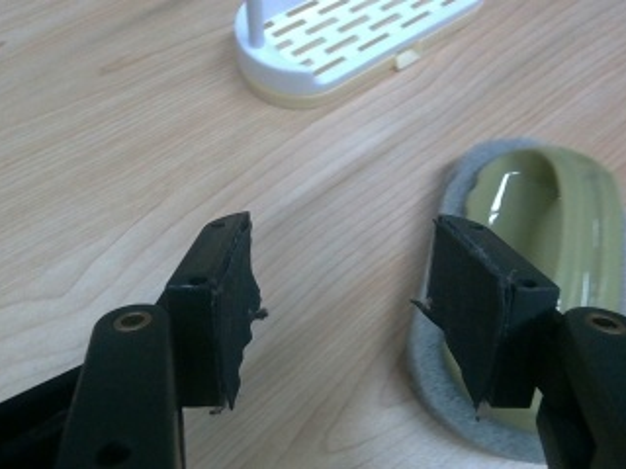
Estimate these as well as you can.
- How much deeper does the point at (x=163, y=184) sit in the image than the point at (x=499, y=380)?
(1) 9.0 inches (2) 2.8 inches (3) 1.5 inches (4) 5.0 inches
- 4
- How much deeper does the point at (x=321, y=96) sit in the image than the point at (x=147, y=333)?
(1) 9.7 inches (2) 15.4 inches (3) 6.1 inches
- 3
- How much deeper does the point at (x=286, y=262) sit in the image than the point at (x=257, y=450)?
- 1.3 inches
